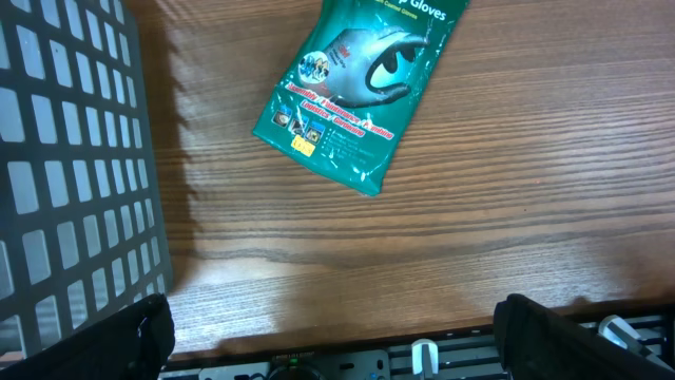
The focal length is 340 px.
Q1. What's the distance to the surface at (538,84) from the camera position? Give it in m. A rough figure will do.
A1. In camera coordinates, the surface at (538,84) has a depth of 0.35 metres.

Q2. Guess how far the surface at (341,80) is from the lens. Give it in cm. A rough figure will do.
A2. From where the picture was taken, the surface at (341,80) is about 33 centimetres away.

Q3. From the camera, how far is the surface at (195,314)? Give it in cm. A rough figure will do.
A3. The camera sees the surface at (195,314) at a depth of 37 centimetres.

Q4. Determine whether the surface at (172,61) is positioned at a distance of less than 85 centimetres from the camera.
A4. Yes

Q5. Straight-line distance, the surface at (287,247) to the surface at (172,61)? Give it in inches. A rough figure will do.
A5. The surface at (287,247) and the surface at (172,61) are 9 inches apart.

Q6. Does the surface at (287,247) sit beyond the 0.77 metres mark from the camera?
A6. No

